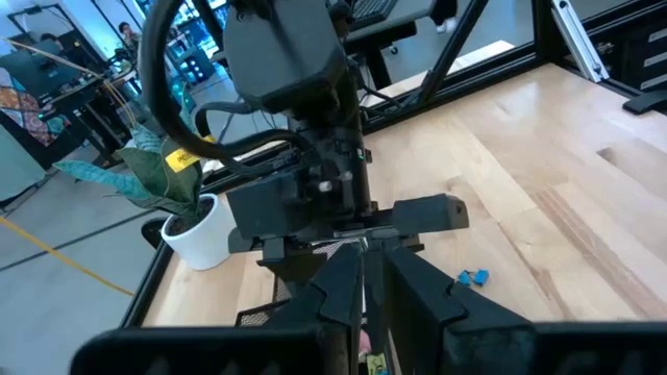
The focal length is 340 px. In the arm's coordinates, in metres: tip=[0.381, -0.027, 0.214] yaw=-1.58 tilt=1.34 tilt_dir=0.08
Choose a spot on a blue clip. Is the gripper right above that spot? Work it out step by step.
Blue clip: pixel (480, 279)
Where the gripper would land: below the image
Offset right in the image ≈ 0.057 m
Offset up in the image ≈ 0.141 m
Image right, in the arm's axes = (cos(yaw), sin(yaw)) = (cos(-1.58), sin(-1.58)) = (-0.009, -1.000)
Image up, in the arm's axes = (-sin(yaw), cos(yaw)) = (1.000, -0.009)
Move = offset right × image right + offset up × image up = 0.057 × (-0.009, -1.000) + 0.141 × (1.000, -0.009) = (0.140, -0.058) m
Target = tip + move = (0.381, -0.027) + (0.140, -0.058) = (0.521, -0.085) m
Length of the move = √(0.140² + (-0.058)²) = 0.152 m
Lined up (within 0.02 m)? 0.152 ≥ 0.02, so no
